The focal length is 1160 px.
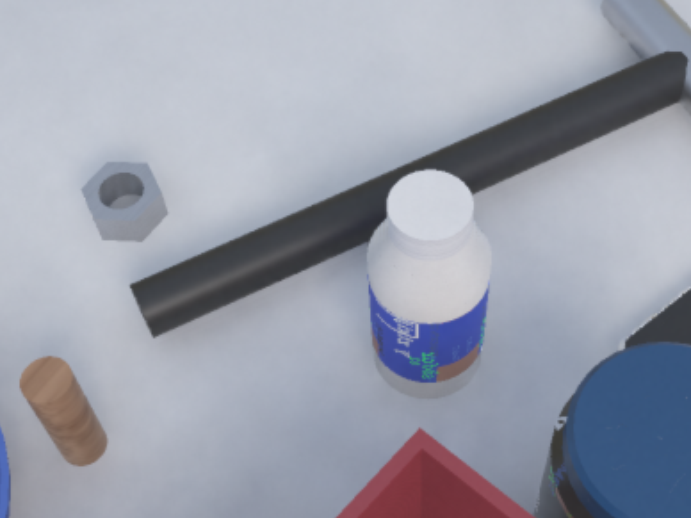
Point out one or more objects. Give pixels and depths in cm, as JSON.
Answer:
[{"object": "cylinder", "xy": [63, 410], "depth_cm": 42.9}, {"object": "nut", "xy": [118, 186], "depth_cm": 53.6}]

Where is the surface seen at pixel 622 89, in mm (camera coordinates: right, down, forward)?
(127, -77, 530)

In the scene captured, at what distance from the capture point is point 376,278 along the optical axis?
1.386ft

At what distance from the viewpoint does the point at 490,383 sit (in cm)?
48.0

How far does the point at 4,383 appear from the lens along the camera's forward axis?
492 mm

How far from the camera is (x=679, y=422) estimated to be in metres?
0.348

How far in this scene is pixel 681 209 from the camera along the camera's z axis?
1.716ft

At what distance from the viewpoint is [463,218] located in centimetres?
39.8

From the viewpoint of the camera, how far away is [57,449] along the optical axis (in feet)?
1.554

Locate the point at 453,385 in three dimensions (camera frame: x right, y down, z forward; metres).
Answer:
(0.044, 0.052, 0.472)

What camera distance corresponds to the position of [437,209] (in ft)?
1.315
